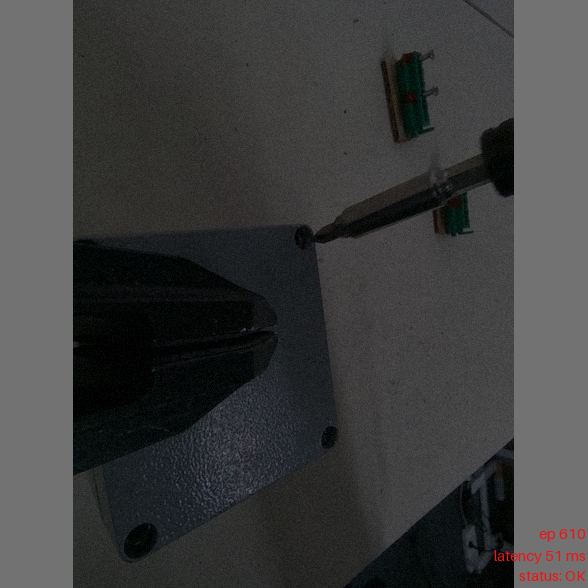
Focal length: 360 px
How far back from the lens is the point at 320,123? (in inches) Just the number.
7.9

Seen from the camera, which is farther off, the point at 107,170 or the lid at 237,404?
point at 107,170

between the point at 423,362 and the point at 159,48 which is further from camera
point at 423,362

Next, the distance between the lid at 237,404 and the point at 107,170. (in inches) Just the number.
3.9

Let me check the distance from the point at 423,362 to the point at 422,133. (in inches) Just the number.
6.3

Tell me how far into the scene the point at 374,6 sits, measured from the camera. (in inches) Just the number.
9.1

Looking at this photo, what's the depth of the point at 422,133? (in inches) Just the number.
9.4

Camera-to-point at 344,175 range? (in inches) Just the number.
8.3

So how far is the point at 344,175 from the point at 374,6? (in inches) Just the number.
4.7

